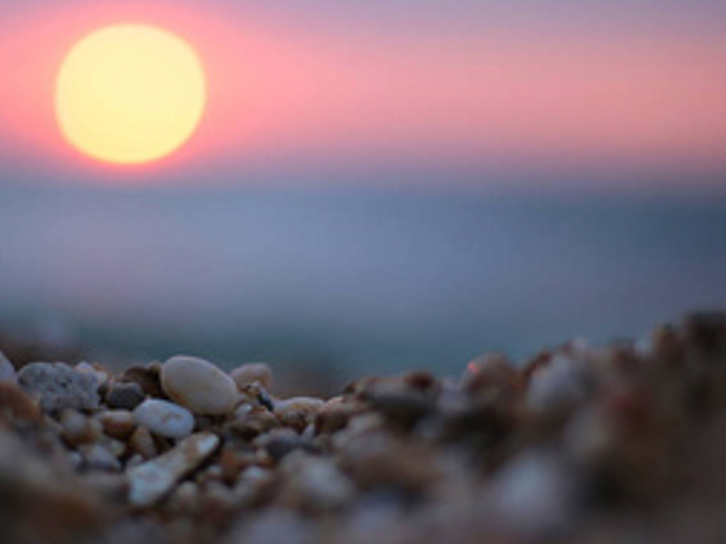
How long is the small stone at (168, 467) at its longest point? roughly 14 mm
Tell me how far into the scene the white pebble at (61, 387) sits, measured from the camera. roughly 203 mm
